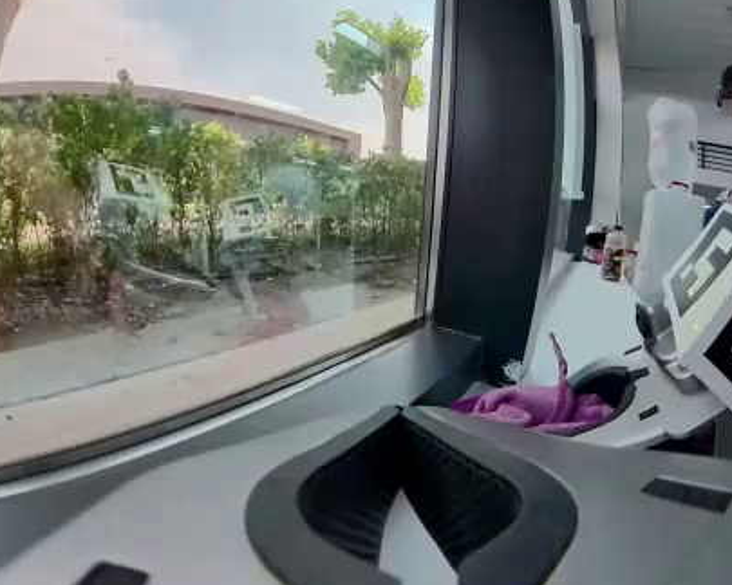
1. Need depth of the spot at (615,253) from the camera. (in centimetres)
82.8 centimeters
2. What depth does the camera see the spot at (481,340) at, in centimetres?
28.3 centimeters
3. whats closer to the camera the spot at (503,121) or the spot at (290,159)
The spot at (290,159)
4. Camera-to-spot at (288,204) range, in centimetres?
19.2 centimeters
